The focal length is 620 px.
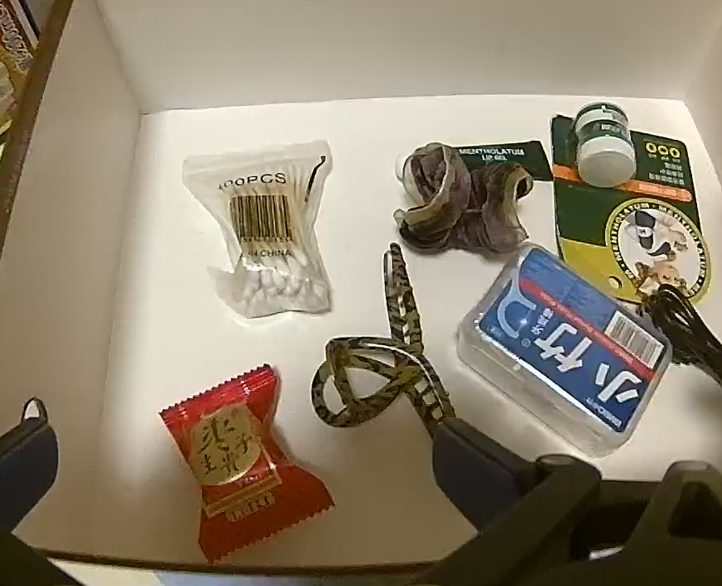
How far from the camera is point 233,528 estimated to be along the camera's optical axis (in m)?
0.212

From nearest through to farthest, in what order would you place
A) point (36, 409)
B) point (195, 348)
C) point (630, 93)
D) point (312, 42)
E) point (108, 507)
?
point (36, 409)
point (108, 507)
point (195, 348)
point (312, 42)
point (630, 93)

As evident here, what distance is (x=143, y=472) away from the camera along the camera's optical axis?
0.804 ft

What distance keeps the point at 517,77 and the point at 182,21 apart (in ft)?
0.603

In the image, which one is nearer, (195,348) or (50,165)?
(50,165)

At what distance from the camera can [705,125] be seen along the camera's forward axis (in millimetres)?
325

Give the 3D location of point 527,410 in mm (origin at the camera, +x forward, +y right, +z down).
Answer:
(260, 74, 51)

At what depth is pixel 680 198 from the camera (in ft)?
1.024

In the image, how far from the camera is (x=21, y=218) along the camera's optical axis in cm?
18.3

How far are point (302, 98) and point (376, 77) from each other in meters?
0.044

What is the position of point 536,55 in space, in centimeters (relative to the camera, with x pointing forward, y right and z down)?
(31.1, 10.0, -12.7)

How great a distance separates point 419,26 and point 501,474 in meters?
0.244

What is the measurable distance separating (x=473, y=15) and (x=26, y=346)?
0.253 meters

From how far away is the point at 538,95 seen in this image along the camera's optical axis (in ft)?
1.114

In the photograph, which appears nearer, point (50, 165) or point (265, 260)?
point (50, 165)

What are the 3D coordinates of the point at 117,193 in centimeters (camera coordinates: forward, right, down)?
(28.4, -11.9, -5.0)

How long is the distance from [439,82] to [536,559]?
0.971 feet

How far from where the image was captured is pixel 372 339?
24.6 cm

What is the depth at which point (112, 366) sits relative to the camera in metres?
0.262

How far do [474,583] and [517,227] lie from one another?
205mm

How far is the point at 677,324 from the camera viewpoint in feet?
0.843

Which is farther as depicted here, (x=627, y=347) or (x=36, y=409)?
(x=627, y=347)

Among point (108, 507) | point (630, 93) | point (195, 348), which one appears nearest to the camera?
point (108, 507)
